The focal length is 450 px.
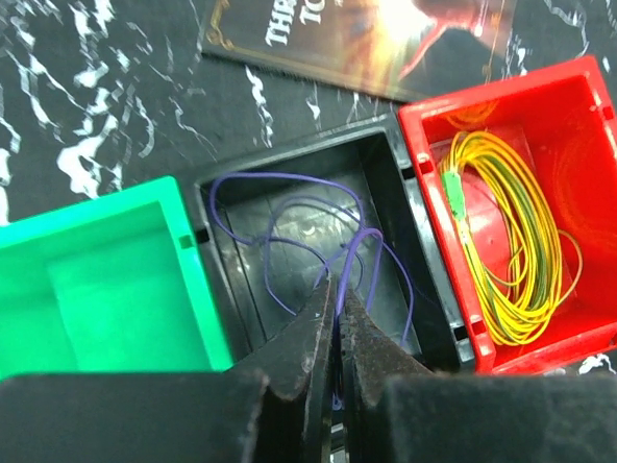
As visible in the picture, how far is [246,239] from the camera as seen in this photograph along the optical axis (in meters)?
0.31

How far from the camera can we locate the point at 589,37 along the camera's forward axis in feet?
1.07

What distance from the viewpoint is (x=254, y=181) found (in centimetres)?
26.8

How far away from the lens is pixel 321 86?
12.62 inches

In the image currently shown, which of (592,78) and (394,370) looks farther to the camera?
(592,78)

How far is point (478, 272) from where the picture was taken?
0.24 meters

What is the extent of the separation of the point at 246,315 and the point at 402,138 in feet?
0.49

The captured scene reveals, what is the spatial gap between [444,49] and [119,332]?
0.963ft

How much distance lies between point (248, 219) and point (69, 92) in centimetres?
15.0

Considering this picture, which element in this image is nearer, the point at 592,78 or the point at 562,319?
the point at 592,78

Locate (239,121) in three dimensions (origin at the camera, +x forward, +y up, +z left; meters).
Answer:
(0.318, 0.076, 0.047)

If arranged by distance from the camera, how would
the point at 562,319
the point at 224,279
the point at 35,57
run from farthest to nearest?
the point at 35,57
the point at 562,319
the point at 224,279

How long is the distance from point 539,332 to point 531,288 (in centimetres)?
3.4

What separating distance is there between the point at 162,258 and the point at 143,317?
1.61 inches

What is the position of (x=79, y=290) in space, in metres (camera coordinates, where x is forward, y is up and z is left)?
(0.304, -0.039, 0.149)

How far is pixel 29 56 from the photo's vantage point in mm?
319

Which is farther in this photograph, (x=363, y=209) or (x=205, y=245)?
(x=363, y=209)

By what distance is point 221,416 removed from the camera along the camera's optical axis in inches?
1.28

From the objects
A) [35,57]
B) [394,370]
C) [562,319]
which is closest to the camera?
[394,370]

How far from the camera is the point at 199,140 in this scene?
1.039 feet

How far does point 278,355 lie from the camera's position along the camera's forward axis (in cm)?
8.8

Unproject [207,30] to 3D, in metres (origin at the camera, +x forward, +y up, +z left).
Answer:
(0.314, 0.137, 0.068)

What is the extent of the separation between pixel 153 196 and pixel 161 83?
12.2cm
